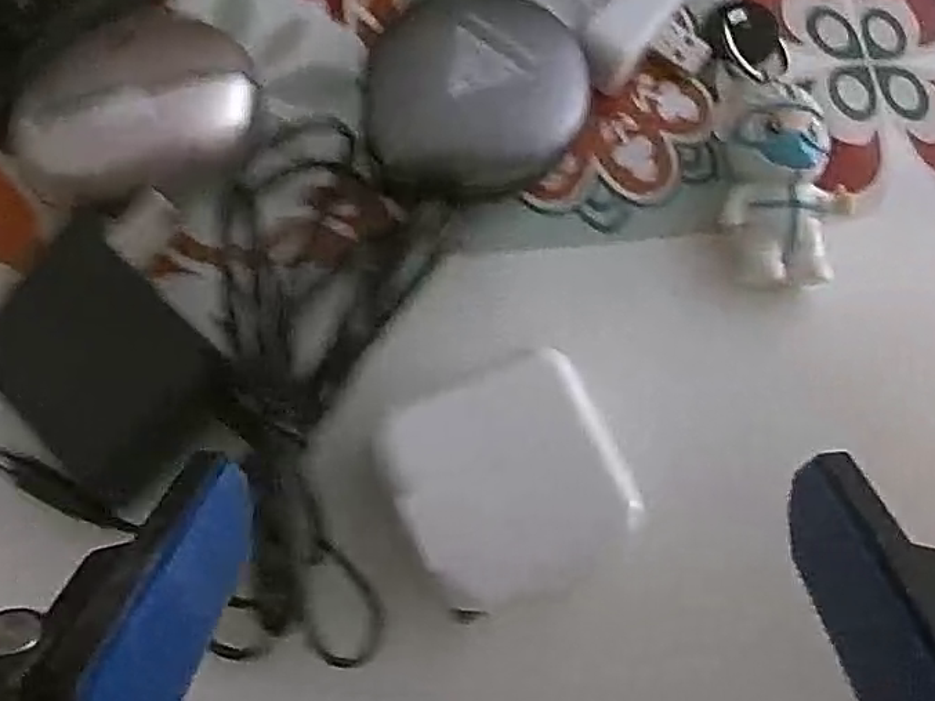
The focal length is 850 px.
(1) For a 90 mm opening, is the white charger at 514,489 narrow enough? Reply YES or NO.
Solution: YES.
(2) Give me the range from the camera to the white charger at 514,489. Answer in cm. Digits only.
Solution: 16.0
